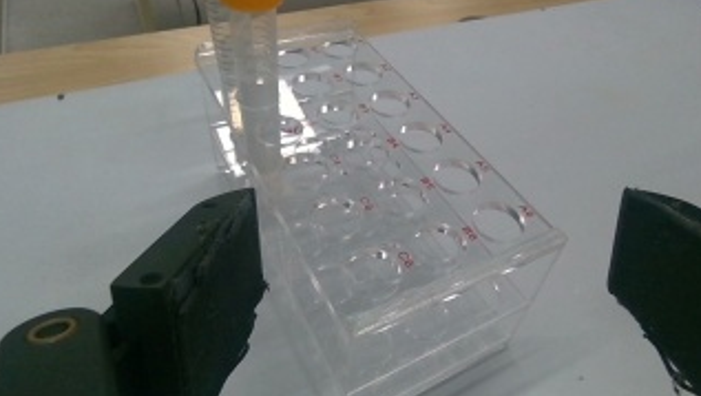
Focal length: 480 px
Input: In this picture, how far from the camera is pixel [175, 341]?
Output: 67 mm.
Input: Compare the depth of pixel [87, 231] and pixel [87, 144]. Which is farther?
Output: Pixel [87, 144].
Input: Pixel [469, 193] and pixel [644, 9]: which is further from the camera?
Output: Pixel [644, 9].
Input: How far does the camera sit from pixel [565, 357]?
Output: 197 mm.
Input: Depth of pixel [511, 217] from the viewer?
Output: 158 mm.
